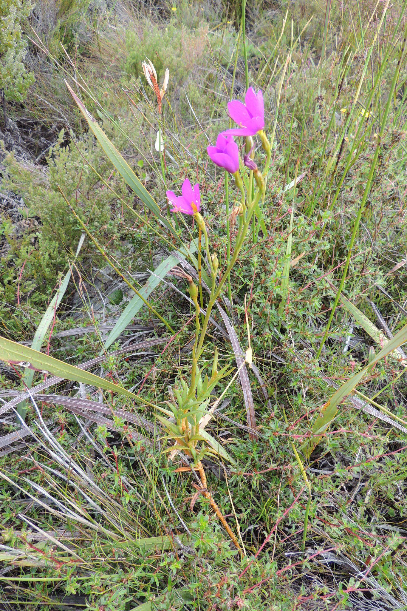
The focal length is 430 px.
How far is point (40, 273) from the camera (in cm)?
49.0
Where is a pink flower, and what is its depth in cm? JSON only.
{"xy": [247, 114], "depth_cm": 24.4}
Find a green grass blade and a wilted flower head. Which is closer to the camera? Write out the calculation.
Green grass blade: at (44, 328), depth ≈ 42.7 cm
Wilted flower head: at (154, 82), depth ≈ 34.2 cm
Comparison: 34.2 < 42.7
Closer to the camera: wilted flower head
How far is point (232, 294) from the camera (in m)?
0.44
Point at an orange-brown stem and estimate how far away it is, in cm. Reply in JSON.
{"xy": [217, 508], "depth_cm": 31.4}
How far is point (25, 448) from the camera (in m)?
0.39
